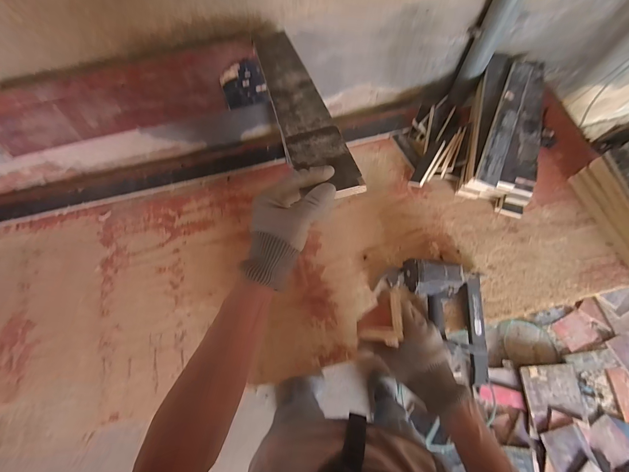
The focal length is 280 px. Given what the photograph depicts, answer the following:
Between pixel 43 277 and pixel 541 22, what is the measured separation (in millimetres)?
1759

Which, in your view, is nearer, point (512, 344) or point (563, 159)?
point (563, 159)

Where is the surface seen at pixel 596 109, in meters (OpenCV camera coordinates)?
(1.594, -0.713, 1.611)

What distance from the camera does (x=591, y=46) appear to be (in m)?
1.098

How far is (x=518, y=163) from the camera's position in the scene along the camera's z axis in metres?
0.864

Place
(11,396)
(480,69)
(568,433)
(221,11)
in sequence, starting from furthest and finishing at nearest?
1. (568,433)
2. (480,69)
3. (11,396)
4. (221,11)

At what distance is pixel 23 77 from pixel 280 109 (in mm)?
693

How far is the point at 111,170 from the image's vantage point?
101.1 centimetres

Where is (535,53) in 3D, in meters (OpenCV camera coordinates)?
(0.787, -0.650, 1.011)

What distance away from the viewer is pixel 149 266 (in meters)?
0.882

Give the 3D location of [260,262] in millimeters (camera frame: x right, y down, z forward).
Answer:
(-61, 29, 318)

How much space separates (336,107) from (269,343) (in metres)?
0.851

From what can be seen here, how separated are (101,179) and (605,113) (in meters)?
2.491

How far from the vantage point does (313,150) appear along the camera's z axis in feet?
1.290

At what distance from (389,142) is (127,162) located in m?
0.944

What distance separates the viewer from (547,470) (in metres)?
1.174

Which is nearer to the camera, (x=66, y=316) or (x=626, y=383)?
(x=66, y=316)

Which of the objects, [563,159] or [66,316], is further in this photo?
[563,159]

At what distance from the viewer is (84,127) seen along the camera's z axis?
28.44 inches

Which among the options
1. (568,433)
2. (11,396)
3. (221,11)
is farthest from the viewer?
(568,433)

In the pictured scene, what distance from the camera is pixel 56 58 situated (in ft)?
2.120

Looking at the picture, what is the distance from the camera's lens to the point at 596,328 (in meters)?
1.378

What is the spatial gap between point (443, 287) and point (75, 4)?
1061 mm
